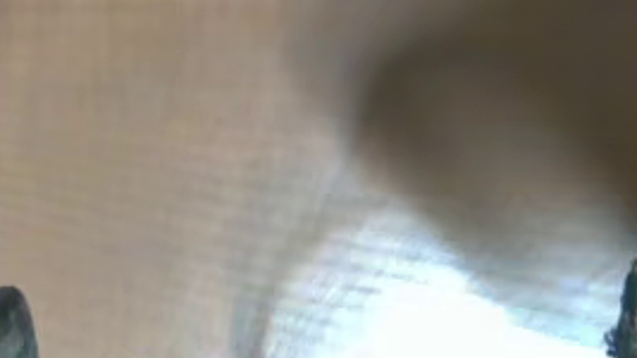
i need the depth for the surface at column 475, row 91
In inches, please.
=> It's about 4.8 inches away.
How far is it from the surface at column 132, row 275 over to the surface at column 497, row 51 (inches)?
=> 3.5 inches or so.
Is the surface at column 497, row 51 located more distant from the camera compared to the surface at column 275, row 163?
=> no
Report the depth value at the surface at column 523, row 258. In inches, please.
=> I'd say 4.8 inches.
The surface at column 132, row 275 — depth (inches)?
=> Roughly 6.4 inches from the viewpoint.
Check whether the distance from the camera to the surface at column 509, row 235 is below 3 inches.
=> no
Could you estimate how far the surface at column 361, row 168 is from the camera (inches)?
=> About 5.2 inches from the camera.
